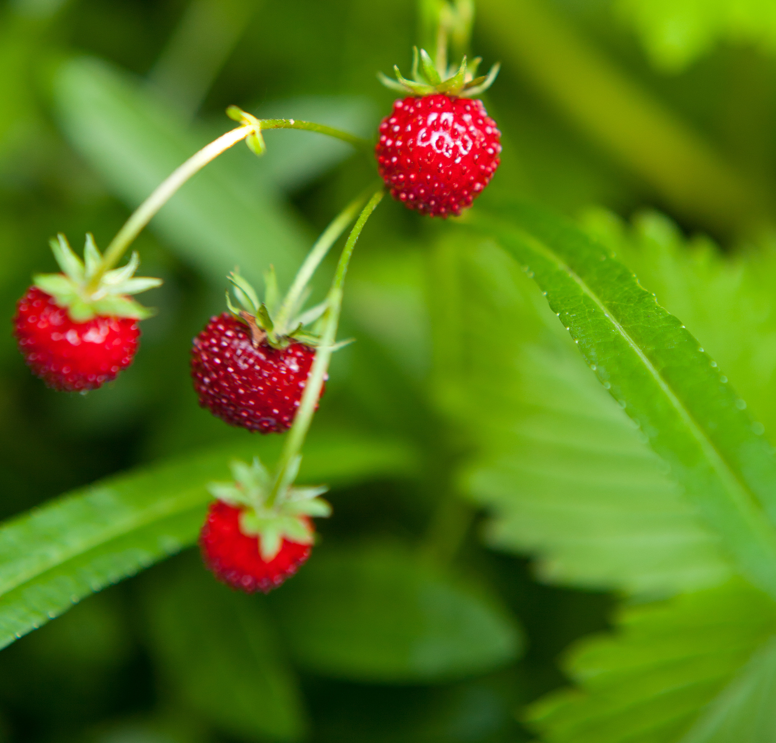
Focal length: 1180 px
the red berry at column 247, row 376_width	0.01 m
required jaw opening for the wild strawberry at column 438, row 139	0.01 m
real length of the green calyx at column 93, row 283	0.01 m
